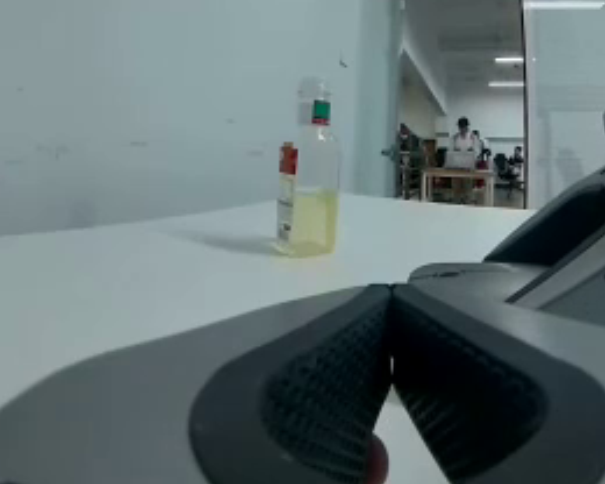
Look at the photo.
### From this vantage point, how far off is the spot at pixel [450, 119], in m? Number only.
2.82

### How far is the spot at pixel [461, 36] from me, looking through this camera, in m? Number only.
2.43

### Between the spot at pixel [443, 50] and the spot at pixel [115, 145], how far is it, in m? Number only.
2.94

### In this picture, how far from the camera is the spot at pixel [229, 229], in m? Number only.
0.52

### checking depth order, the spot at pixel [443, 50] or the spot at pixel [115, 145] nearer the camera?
spot at pixel [115, 145]

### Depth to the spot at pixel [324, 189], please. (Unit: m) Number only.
0.40

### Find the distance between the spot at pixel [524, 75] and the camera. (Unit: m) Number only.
1.70

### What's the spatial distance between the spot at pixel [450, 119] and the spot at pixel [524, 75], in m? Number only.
1.13

